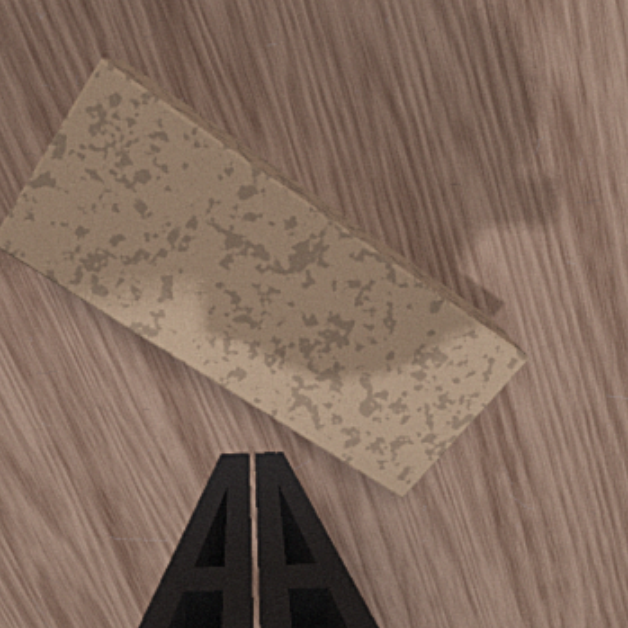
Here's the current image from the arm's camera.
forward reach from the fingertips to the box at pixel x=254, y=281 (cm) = 5
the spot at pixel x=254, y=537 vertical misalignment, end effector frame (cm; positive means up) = -8
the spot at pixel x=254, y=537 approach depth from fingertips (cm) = 7
